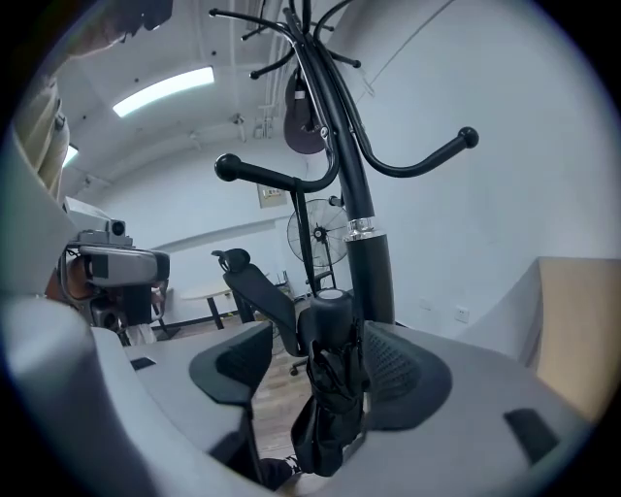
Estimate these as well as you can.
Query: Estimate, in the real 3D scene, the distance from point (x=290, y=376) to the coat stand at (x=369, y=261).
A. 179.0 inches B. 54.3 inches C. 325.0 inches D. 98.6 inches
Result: B. 54.3 inches
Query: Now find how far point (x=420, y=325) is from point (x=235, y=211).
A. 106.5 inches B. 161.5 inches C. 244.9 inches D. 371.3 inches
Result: A. 106.5 inches
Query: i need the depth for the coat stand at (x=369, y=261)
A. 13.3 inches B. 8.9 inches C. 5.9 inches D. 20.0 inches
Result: C. 5.9 inches
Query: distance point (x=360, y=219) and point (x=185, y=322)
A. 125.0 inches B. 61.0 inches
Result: A. 125.0 inches
